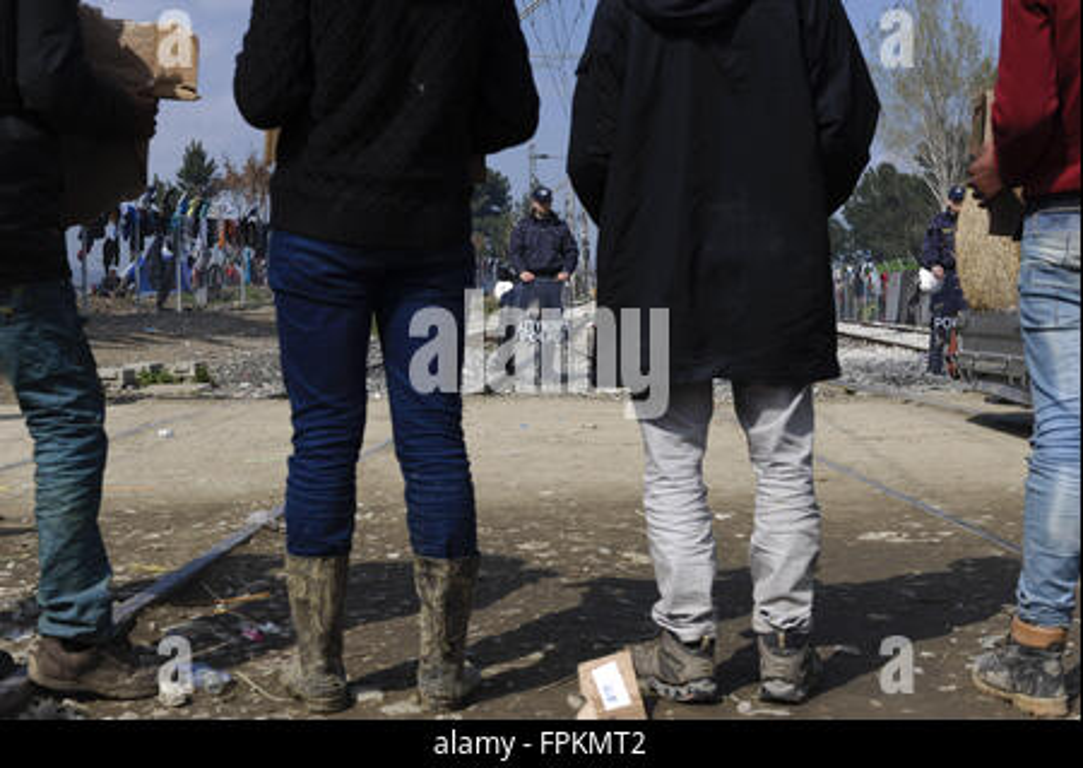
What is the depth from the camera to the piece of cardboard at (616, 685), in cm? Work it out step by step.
Edges: (576, 715), (647, 715)
Physical size across the line of sight ≈ 16.1 cm
Size in the image = 647 - 576 = 71 px
Focal length ≈ 1190 px
Depth = focal length * physical size / size in the image = 1190 * 16.1 / 71 = 269.8 cm
